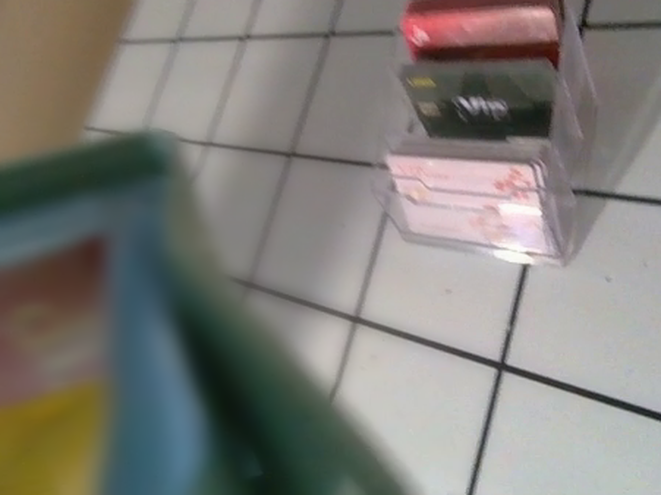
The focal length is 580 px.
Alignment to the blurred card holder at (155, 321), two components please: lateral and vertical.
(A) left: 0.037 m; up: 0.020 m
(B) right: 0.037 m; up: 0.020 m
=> A
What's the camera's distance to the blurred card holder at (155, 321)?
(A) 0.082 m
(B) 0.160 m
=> A
